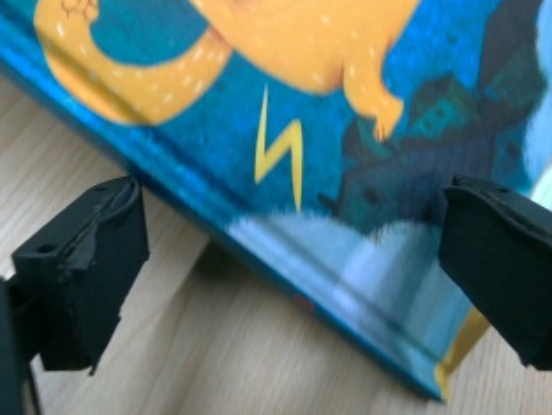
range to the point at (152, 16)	7.5 cm
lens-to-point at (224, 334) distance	11.3 cm
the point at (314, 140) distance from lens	8.3 cm
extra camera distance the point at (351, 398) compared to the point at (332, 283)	2.2 cm
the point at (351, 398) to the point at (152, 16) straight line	11.0 cm
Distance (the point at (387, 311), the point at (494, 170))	4.4 cm
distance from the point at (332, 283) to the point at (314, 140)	3.3 cm
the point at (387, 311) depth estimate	9.3 cm
